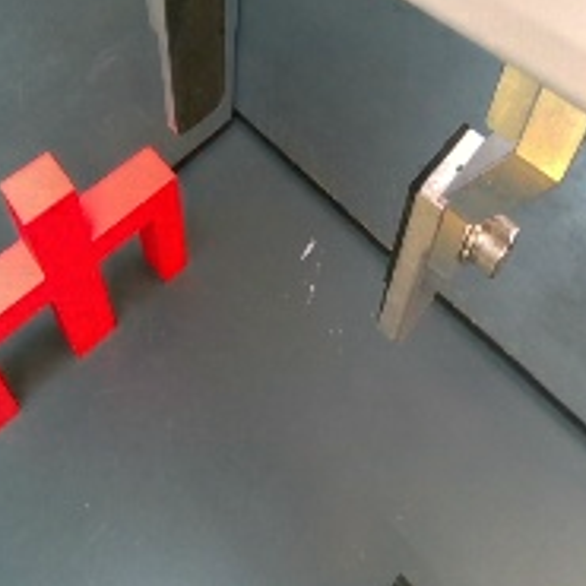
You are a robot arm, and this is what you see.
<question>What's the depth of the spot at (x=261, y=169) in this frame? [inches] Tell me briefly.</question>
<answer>The spot at (x=261, y=169) sits about 16.5 in away.</answer>
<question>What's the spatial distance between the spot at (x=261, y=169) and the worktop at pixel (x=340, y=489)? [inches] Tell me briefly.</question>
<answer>It comes to 8.4 in.</answer>
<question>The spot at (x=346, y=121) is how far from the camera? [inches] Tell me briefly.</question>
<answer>The spot at (x=346, y=121) sits about 15.5 in away.</answer>
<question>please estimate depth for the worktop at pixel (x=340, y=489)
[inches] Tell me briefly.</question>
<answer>Its depth is about 11.7 in.</answer>
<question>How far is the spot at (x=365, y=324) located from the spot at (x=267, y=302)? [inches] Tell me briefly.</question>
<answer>2.8 in or so.</answer>
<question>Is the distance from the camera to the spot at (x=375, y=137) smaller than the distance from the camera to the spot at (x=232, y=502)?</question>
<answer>no</answer>
